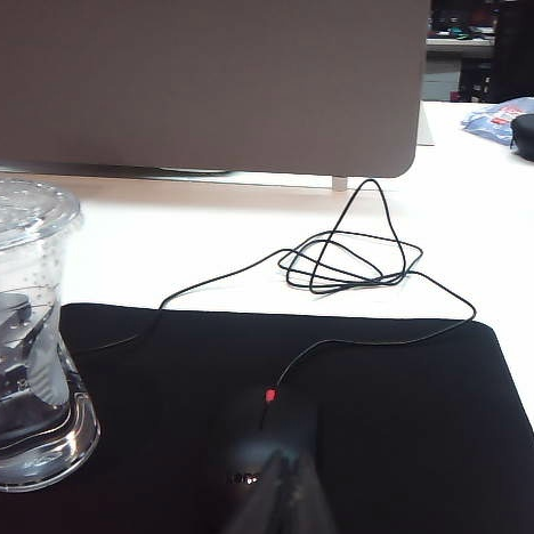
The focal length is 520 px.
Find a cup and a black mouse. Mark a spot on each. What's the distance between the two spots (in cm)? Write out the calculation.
Cup: at (34, 428), depth ~ 26.2 cm
Black mouse: at (263, 419), depth ~ 28.3 cm
Gap across the image ~ 11.1 cm
Depth gap = 28.3 - 26.2 = 2.1 cm
Total distance = sqrt(gap across the image**2 + depth gap**2) = sqrt(11.1**2 + 2.1**2) = 11.3 cm
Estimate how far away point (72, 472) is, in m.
0.282
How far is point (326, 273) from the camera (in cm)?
50.9
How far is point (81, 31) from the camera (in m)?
0.654
